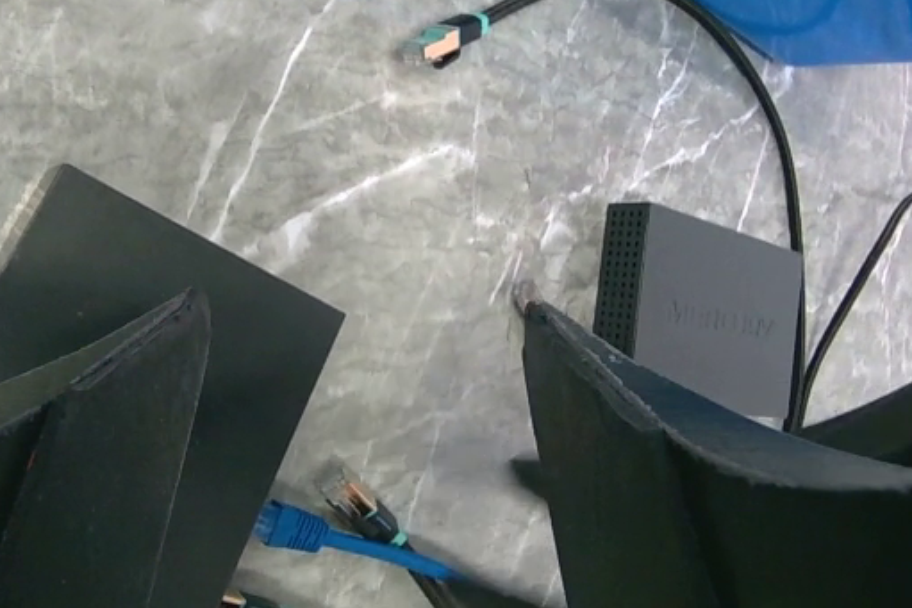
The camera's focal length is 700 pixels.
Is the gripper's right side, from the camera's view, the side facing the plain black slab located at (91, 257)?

No.

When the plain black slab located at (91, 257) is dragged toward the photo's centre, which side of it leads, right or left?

Right.

